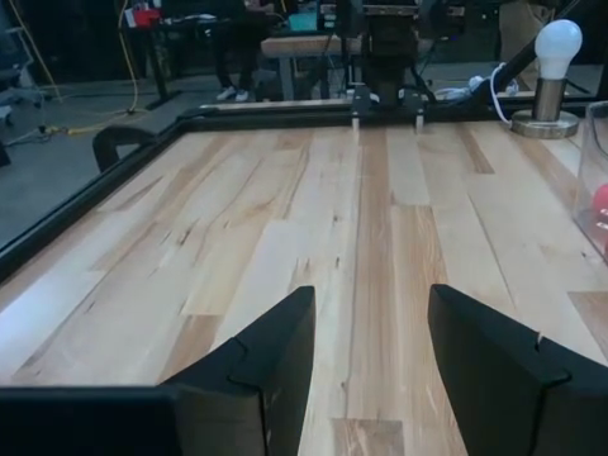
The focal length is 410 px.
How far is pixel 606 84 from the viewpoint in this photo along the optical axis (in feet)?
2.06

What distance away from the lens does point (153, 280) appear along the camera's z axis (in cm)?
38.7

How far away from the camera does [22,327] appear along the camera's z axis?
35.0 cm

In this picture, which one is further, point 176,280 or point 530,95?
point 530,95

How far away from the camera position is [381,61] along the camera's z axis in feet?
2.15

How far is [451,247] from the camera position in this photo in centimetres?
37.8

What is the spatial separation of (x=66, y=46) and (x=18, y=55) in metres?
0.48

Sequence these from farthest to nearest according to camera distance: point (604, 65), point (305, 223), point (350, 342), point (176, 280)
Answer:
point (604, 65) > point (305, 223) > point (176, 280) > point (350, 342)

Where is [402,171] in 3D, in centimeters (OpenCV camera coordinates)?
(13.2, -7.5, 53.9)

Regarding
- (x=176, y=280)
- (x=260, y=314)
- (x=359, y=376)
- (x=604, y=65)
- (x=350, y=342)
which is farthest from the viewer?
(x=604, y=65)

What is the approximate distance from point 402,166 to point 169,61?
506.8 centimetres

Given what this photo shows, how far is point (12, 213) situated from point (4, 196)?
0.33 m

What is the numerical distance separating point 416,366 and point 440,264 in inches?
4.70

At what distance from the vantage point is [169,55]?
16.142 ft

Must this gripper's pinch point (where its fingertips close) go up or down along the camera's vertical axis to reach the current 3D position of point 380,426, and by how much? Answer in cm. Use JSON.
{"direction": "down", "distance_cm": 9.6}

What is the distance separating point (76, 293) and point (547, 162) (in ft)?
1.84

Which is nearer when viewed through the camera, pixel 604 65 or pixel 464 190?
pixel 464 190

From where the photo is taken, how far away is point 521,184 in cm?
47.1

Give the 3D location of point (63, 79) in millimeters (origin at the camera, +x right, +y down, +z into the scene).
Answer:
(-2813, -1755, 5075)

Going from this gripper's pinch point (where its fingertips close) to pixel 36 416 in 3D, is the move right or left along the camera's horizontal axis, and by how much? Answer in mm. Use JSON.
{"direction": "left", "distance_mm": 43}

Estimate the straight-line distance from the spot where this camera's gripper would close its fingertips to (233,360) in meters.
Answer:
0.05

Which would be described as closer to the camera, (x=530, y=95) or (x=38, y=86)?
(x=530, y=95)

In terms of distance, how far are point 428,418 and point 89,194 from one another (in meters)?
0.48

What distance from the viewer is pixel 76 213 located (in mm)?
506

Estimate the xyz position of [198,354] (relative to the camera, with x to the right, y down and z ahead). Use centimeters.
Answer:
(-7.6, 9.1, 30.2)

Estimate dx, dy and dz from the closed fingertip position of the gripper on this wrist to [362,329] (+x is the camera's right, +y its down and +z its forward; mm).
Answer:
(25, 56, 194)

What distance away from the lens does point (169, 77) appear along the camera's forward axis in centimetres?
503.5
